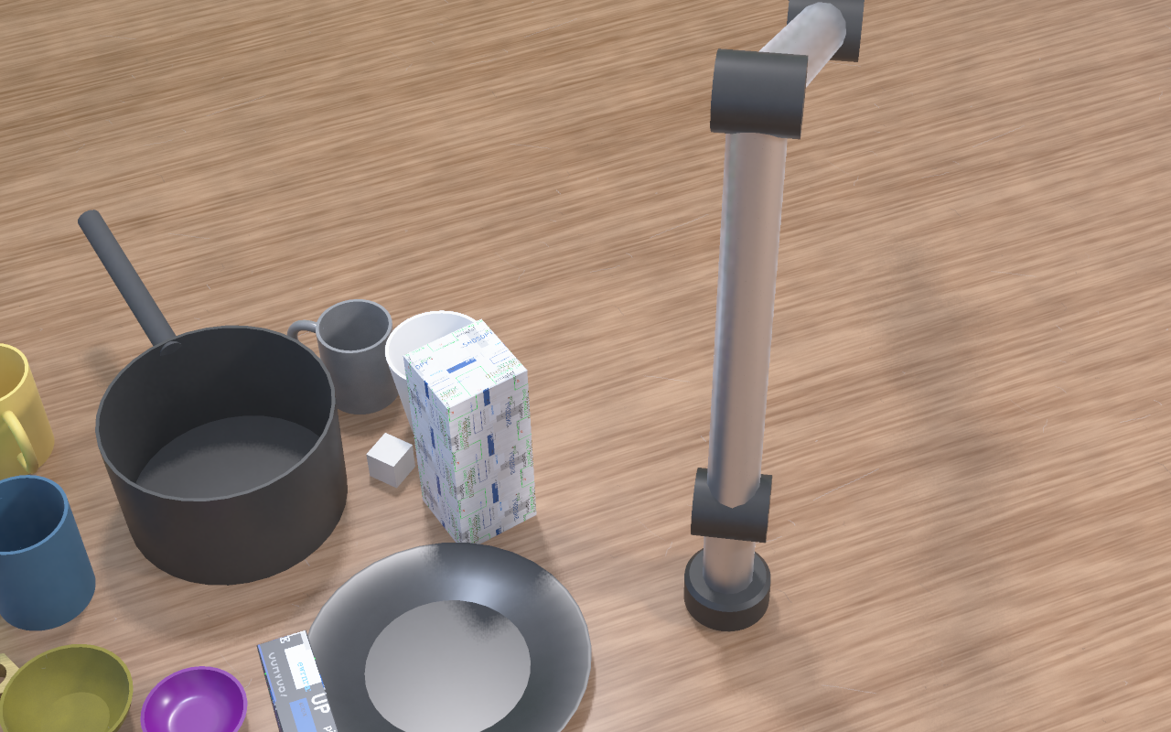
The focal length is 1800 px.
In this picture, how far from the camera is the pot at <219, 442>, in m? Digits only.
Answer:
1.63
Find out if the cube at <391, 460> is farther than 3 metres from the camera
Return a boolean.
Answer:
False
What's the camera depth reading for the plate at <452, 644>, in m? Digits only.
Answer:
1.47
Camera-wise, the point at <545, 339> or the point at <682, 683>, which is closer?
Answer:
point at <682, 683>
Camera-to-mug at <21, 417> range, in m? Digits only.
Answer:
1.57
How distant is the pot at <219, 442> from the mug at <21, 417>, in m? Digits only.
Answer:
0.17
In this picture, how far from the camera is the point at <698, 424>, in m? Digits only.
Answer:
1.64
